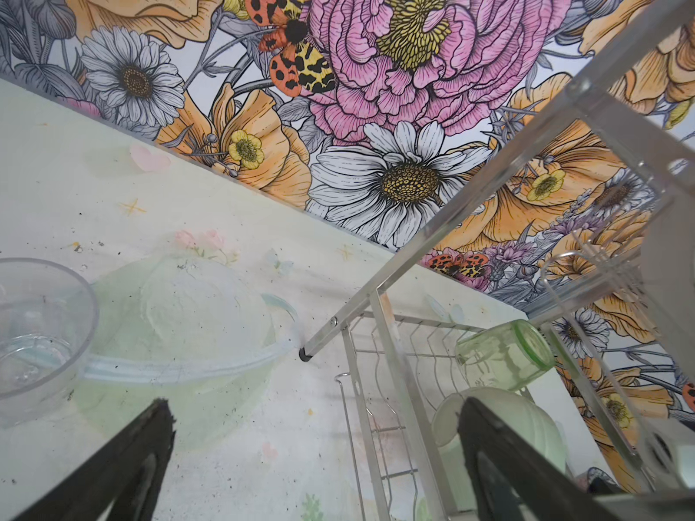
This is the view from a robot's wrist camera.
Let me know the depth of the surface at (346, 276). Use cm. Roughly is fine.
49 centimetres.
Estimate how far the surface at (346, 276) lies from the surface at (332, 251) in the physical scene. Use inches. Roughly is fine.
2 inches.
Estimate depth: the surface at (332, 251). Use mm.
508 millimetres.
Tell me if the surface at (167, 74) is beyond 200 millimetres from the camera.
Yes.
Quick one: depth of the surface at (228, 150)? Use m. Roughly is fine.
0.46 metres.
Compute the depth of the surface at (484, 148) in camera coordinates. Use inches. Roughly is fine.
20 inches.
